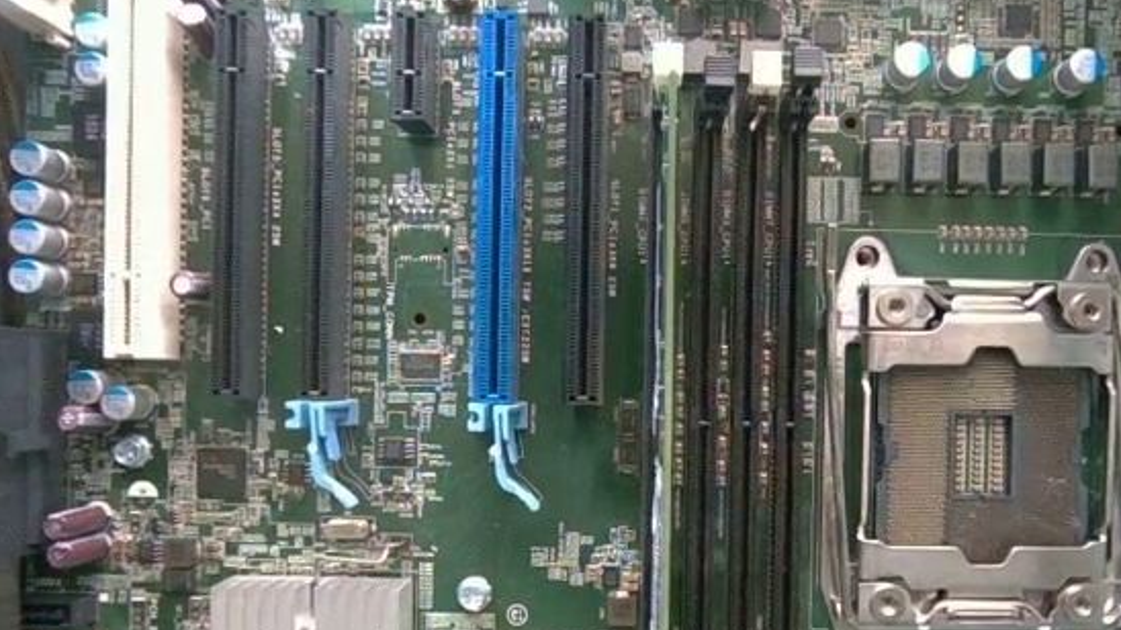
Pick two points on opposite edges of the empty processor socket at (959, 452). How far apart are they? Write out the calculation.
Real size ≈ 7.1 cm
Edges: (823, 452), (1113, 452)
Apparent size = 1113 - 823 = 290 px
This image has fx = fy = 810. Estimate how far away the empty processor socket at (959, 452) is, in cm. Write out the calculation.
Distance from the camera = focal length × real size / apparent size = 810 × 7.1 / 290 = 19.8 cm
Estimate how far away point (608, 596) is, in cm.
19.7
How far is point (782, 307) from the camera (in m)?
0.194
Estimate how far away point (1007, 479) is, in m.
0.196
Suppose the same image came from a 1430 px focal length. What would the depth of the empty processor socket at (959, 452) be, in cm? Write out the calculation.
Distance from the camera = focal length × real size / apparent size = 1430 × 7.1 / 290 = 35.0 cm
